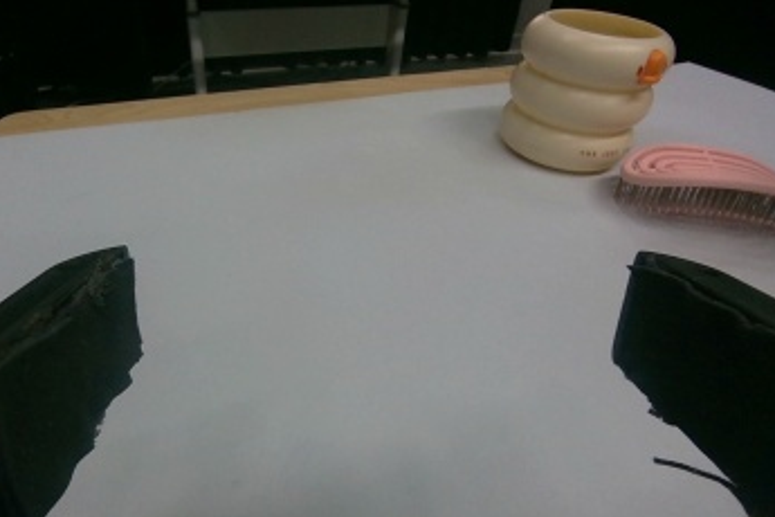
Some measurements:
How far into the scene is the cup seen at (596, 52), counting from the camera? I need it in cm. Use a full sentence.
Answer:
The range from the camera to the cup seen at (596, 52) is 32.1 cm.
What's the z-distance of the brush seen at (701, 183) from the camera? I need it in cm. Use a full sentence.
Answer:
Seen from the camera, the brush seen at (701, 183) lies at a depth of 31.5 cm.
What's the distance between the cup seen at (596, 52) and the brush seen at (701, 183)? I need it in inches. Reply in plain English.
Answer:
Straight-line distance, the cup seen at (596, 52) to the brush seen at (701, 183): 4.3 in.
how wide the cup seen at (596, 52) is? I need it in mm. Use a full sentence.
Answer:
In reality, the cup seen at (596, 52) is 95 mm wide.
